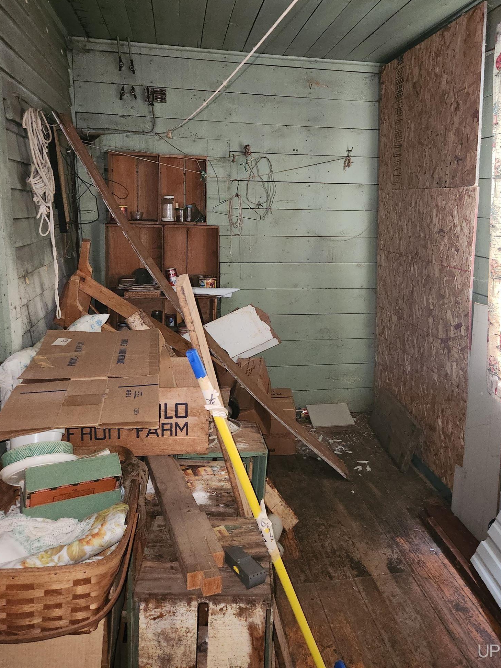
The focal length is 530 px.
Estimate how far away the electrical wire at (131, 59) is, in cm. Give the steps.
Edge pixels: (127, 38), (133, 74)
Actual size: about 22.4 cm
Size in pixels = sqrt((133 - 127)^2 + (74 - 38)^2) = 36 px
Distance from the camera = focal length * actual size / size in pixels = 530 * 22.4 / 36 = 329.8 cm
